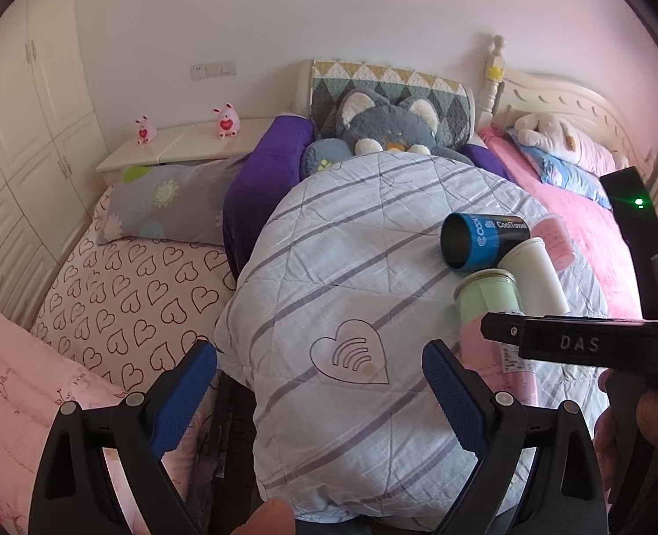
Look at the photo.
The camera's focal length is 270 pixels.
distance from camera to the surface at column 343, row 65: 34.7 inches
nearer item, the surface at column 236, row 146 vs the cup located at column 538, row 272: the cup located at column 538, row 272
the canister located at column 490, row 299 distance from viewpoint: 7.9 inches
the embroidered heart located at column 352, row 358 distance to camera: 8.8 inches
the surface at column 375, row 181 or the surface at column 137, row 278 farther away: the surface at column 137, row 278
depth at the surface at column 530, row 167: 33.7 inches
